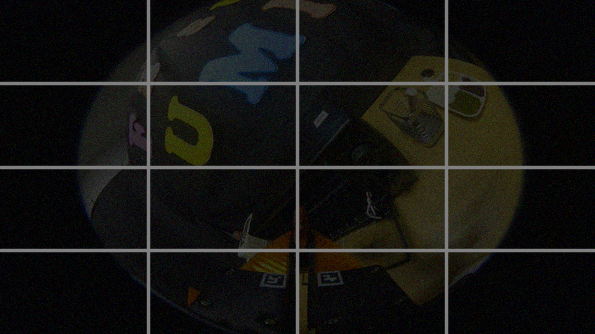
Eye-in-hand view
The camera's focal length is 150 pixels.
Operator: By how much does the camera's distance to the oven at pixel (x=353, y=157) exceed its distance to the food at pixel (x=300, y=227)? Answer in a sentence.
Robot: The distance from the camera to the oven at pixel (x=353, y=157) exceeds that to the food at pixel (x=300, y=227) by 4.5 centimeters.
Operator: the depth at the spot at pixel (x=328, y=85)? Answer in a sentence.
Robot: The depth of the spot at pixel (x=328, y=85) is 39.4 centimeters.
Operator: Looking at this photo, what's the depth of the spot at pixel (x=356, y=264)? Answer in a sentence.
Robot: The spot at pixel (x=356, y=264) appears at a camera distance of 7.3 centimeters.
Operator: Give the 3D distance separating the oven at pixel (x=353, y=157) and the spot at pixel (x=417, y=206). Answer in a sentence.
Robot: Measured point to point, the oven at pixel (x=353, y=157) and the spot at pixel (x=417, y=206) are 15.7 centimeters apart.
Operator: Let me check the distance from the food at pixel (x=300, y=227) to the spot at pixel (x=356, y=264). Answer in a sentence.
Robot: As the crow flies, the food at pixel (x=300, y=227) to the spot at pixel (x=356, y=264) is 6.0 centimeters.
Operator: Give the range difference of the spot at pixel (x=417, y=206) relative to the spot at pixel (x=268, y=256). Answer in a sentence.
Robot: The extra depth of the spot at pixel (x=417, y=206) over the spot at pixel (x=268, y=256) is 9.3 centimeters.
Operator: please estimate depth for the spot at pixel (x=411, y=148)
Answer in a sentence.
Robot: The spot at pixel (x=411, y=148) sits 23.8 centimeters from the camera.
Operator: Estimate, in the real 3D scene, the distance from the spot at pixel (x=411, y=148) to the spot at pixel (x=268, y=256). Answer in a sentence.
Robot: The distance of the spot at pixel (x=411, y=148) from the spot at pixel (x=268, y=256) is about 31.8 centimeters.
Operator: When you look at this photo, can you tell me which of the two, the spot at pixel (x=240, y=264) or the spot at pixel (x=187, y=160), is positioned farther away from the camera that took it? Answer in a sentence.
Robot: Measured from the camera, the farther of the spot at pixel (x=240, y=264) and the spot at pixel (x=187, y=160) is the spot at pixel (x=240, y=264).
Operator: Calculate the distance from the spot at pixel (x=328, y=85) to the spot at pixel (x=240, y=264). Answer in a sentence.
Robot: The spot at pixel (x=328, y=85) and the spot at pixel (x=240, y=264) sit about 138.8 centimeters from each other.
